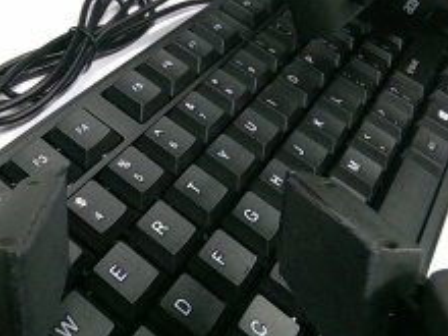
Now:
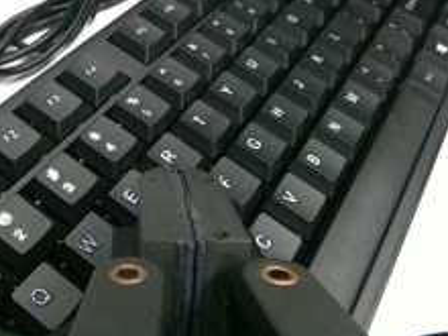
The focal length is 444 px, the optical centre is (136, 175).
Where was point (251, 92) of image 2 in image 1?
[249, 158]
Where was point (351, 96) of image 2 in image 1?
[352, 165]
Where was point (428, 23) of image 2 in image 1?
[429, 88]
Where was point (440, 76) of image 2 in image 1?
[443, 145]
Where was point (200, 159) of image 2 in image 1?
[193, 232]
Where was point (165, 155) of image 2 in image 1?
[156, 226]
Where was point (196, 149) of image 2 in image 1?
[189, 220]
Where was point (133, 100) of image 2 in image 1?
[125, 163]
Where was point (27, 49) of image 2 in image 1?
[18, 100]
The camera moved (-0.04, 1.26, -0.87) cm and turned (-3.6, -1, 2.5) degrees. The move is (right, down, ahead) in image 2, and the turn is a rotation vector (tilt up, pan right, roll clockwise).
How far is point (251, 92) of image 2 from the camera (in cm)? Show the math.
Match in image 1: (249, 158)
Lens distortion: small
Corrected for the turn = (249, 158) rotated by (3.6, 1, -2.5) degrees = (256, 125)
Shift in y = 125 − 92 = 33 px
Pixels from centre = 125 − 175 = -50 px
Depth = (focal length × move down − pixels from centre × move ahead) ÷ shift = (444 × 1.26 − (-50) × (-0.87)) ÷ 33 = (559.44 − 43.5) ÷ 33 = 515.94 ÷ 33 = 15.6 cm
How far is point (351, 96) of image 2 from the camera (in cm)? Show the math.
Match in image 1: (352, 165)
Lens distortion: small
Corrected for the turn = (352, 165) rotated by (3.6, 1, -2.5) degrees = (361, 127)
Shift in y = 127 − 96 = 31 px
Pixels from centre = 127 − 175 = -48 px
Depth = (focal length × move down − pixels from centre × move ahead) ÷ shift = (444 × 1.26 − (-48) × (-0.87)) ÷ 31 = (559.44 − 41.76) ÷ 31 = 517.68 ÷ 31 = 16.7 cm
